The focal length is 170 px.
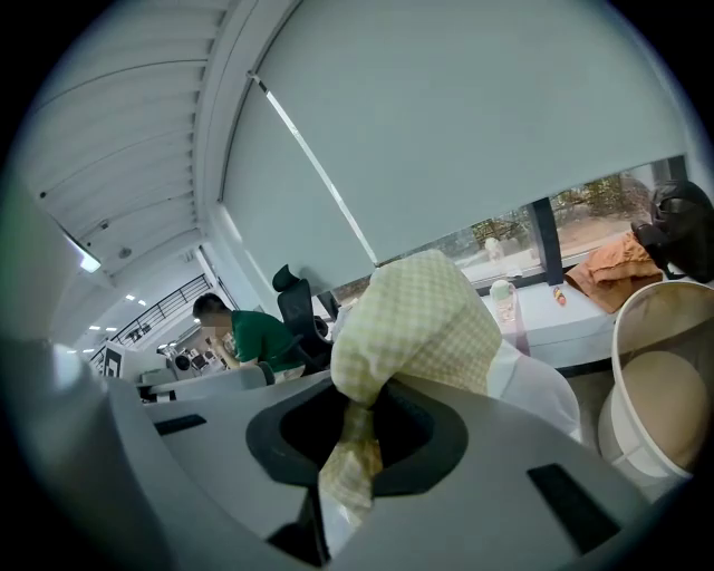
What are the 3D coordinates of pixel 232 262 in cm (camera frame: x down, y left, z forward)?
(-36.0, 181.8, 205.0)

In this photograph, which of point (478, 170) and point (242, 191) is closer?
point (478, 170)

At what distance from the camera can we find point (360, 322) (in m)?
0.092

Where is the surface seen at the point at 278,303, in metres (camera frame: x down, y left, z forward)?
(0.155, 0.789, 1.523)

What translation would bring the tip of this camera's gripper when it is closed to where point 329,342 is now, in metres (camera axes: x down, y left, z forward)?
(0.372, 0.228, 1.141)

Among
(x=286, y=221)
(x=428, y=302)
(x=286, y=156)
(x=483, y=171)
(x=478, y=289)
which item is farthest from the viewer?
(x=286, y=221)

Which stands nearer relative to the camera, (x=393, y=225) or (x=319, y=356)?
(x=393, y=225)

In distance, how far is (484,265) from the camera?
99.9 cm

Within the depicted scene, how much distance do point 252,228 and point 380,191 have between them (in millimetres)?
1607

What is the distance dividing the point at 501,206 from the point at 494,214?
40 mm

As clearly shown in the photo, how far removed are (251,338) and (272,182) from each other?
1146 millimetres

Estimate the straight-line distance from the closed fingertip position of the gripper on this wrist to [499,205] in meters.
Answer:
0.760

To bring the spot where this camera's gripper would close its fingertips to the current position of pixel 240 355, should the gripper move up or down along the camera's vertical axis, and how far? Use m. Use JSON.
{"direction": "down", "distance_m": 0.330}

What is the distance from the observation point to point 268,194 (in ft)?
3.967

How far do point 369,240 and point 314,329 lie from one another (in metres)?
0.760

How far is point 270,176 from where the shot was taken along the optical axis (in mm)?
1084

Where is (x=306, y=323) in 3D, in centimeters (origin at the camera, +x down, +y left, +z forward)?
(28.2, 42.0, 125.9)

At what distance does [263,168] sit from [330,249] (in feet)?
2.953

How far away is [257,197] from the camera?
132.2cm

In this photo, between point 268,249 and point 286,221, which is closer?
point 286,221

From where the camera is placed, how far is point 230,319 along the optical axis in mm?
889

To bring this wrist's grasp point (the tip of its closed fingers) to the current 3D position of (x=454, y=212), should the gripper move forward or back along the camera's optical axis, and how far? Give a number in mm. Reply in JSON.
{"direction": "forward", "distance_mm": 504}

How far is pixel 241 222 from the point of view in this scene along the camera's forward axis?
176.1 cm

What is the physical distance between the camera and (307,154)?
0.824m

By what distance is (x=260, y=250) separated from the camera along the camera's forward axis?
1791mm

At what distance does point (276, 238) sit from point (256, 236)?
0.469 meters

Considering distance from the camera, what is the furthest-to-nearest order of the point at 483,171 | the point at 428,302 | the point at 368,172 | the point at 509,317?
the point at 368,172 > the point at 509,317 > the point at 483,171 > the point at 428,302
